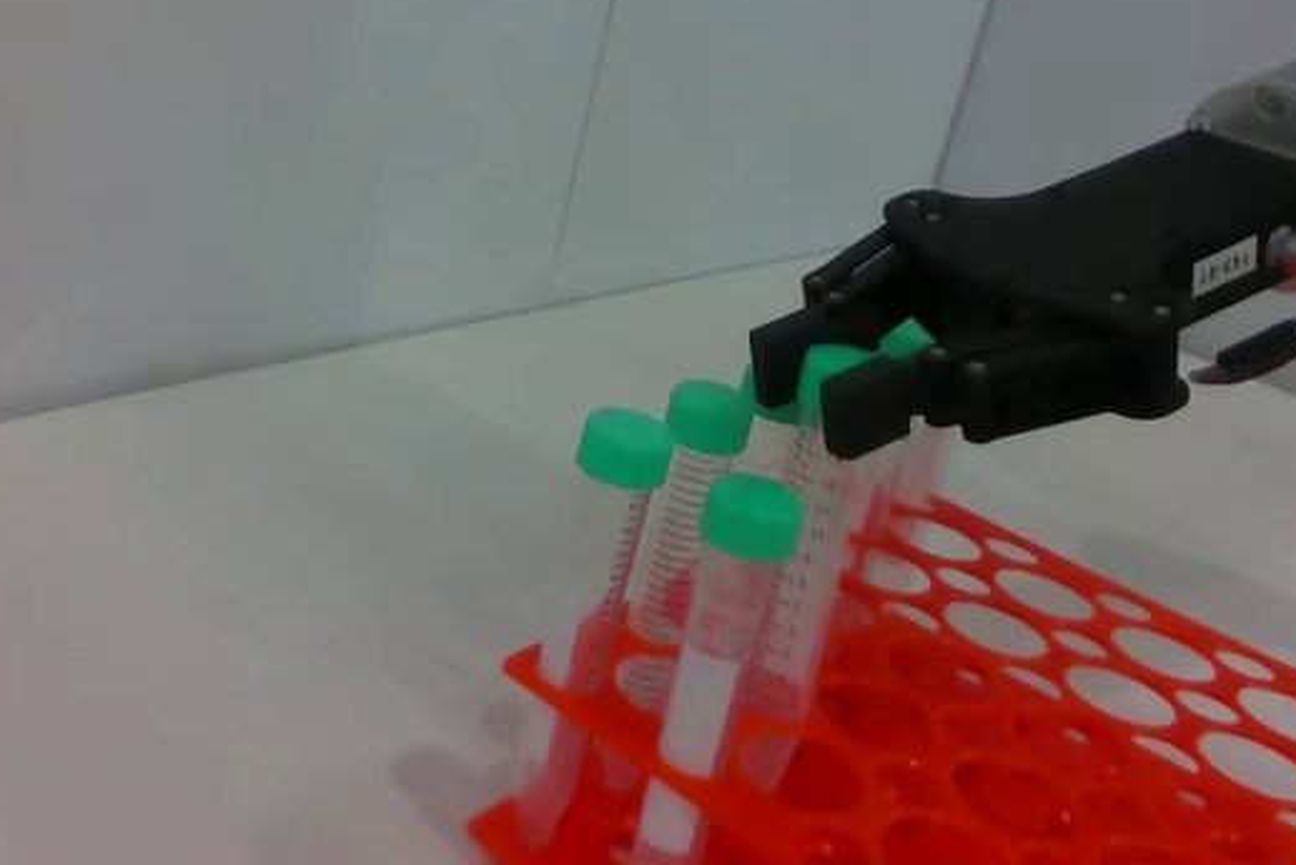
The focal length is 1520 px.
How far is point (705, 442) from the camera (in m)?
0.368
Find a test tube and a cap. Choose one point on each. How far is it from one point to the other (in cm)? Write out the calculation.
Test tube: pixel (625, 452), depth ≈ 33.9 cm
Cap: pixel (753, 520), depth ≈ 31.9 cm
Offset across the image ≈ 2.8 cm
Depth offset = 33.9 − 31.9 = 2.0 cm
Distance = √(offset across the image² + depth offset²) = √(2.8² + 2.0²) = 3.4 cm
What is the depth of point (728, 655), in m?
0.331
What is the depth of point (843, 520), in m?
0.375
